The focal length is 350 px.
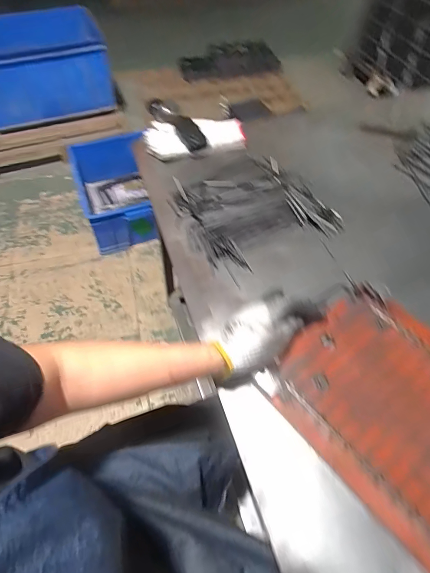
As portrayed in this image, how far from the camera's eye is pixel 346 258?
0.611 m

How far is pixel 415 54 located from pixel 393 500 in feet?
7.999

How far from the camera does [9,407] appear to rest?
277mm

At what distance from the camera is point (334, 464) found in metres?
0.419

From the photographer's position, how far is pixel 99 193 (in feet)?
5.726

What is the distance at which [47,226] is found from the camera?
160.6 cm

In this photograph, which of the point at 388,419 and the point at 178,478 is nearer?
the point at 388,419

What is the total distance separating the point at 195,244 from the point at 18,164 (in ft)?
5.556

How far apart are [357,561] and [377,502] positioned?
0.195ft

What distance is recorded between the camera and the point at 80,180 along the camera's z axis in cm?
171.1

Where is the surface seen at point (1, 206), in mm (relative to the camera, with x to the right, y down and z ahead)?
(-1058, -397, 1658)

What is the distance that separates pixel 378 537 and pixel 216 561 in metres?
0.207

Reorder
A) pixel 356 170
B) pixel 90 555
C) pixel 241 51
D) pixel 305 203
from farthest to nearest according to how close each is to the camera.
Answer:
pixel 241 51 → pixel 356 170 → pixel 305 203 → pixel 90 555

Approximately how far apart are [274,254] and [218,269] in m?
0.106

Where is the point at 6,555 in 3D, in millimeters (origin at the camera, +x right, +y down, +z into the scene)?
(-111, 142, 186)

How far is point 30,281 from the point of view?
141.9cm

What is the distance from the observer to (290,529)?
1.299ft

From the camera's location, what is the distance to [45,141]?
185.0 centimetres

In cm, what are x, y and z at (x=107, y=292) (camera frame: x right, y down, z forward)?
(-44.1, 2.0, 140.5)

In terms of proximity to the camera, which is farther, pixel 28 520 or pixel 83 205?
pixel 83 205

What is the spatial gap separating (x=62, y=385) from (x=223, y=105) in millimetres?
1906

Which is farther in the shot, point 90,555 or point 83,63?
point 83,63

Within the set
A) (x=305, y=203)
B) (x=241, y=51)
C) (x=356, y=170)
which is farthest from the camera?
(x=241, y=51)
